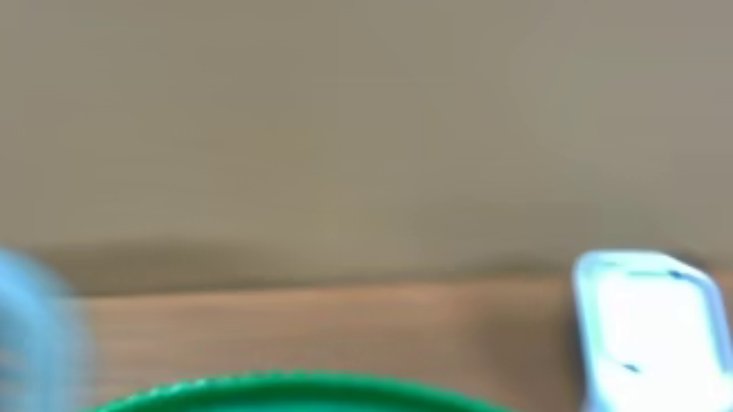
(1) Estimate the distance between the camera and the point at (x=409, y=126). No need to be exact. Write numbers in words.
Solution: fifty-three centimetres
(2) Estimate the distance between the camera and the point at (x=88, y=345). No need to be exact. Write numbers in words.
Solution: fifty-nine centimetres
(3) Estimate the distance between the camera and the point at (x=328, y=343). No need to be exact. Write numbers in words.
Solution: sixty centimetres
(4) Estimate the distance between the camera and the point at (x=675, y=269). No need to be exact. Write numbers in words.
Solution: fifty-six centimetres
